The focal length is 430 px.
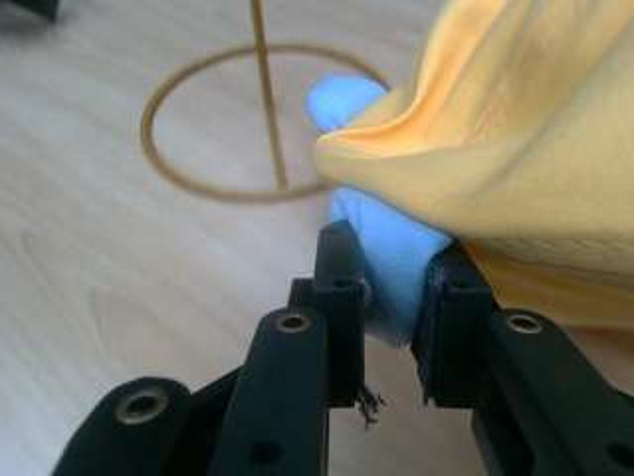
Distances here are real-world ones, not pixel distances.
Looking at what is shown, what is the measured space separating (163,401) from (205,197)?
7.27 inches

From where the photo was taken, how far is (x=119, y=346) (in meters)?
0.18

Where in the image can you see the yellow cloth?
(593,149)

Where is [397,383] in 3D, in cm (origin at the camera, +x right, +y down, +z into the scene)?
(3.2, 5.7, 16.7)

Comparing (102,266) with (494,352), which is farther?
(102,266)

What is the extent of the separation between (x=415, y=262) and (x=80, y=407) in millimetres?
148

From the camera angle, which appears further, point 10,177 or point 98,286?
point 10,177

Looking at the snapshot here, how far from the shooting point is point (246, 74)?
12.09 inches

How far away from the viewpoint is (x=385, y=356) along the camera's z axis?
0.572 ft

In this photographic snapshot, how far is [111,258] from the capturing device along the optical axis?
21.2 centimetres

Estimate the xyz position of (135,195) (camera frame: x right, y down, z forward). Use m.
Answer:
(-0.098, -0.023, 0.238)

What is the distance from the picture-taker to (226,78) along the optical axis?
1.000 ft

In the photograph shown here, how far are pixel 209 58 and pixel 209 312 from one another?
213 millimetres

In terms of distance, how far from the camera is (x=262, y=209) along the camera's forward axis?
0.23 metres

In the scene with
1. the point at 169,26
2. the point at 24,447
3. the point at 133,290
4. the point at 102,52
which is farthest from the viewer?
the point at 169,26

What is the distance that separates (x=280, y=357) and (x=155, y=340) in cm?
13.8

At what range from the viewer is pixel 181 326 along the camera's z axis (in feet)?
0.62

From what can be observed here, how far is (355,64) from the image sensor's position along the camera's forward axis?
0.31 meters
